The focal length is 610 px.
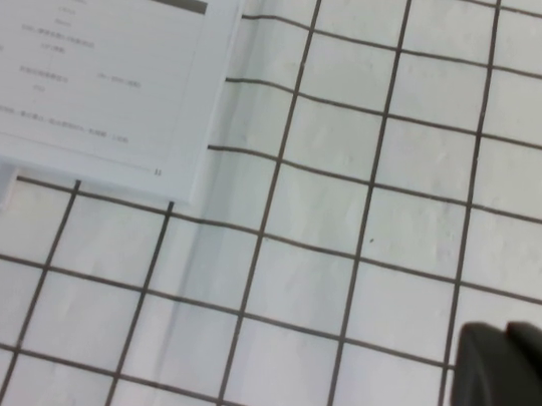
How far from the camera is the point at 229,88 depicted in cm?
31.5

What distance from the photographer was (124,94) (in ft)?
1.00

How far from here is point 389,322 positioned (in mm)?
285

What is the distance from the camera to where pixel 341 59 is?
1.060ft

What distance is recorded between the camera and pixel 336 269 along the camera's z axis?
29.1cm

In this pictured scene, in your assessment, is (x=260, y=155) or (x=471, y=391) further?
(x=260, y=155)

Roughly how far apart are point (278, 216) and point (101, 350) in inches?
4.05

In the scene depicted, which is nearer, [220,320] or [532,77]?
[220,320]

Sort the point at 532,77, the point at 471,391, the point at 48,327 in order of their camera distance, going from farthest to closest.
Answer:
the point at 532,77 → the point at 48,327 → the point at 471,391

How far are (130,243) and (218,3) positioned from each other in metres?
0.14

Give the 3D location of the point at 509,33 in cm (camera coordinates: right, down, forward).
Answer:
(12.7, -9.0, 33.0)

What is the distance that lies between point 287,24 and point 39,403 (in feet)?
0.73

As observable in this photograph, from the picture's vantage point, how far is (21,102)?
295mm

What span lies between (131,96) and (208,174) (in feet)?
0.18

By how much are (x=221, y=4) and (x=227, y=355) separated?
0.601 ft

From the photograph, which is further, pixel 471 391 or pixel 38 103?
pixel 38 103

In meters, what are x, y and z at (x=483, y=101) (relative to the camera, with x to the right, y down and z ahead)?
(0.109, -0.052, 0.318)

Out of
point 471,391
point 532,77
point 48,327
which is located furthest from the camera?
point 532,77

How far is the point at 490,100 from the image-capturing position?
0.32 meters

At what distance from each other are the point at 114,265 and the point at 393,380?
14.0 centimetres

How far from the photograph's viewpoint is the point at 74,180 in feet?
0.98

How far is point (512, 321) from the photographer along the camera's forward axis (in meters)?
0.29

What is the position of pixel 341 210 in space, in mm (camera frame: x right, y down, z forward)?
(35, 3, 299)
